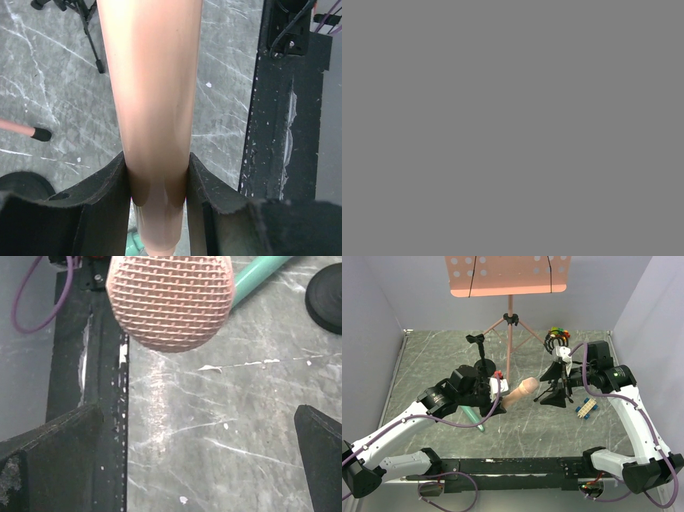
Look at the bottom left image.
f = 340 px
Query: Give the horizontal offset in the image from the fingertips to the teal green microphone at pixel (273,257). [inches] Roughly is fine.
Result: Right by 4 in.
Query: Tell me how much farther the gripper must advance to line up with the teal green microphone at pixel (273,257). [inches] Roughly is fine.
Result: 14 in.
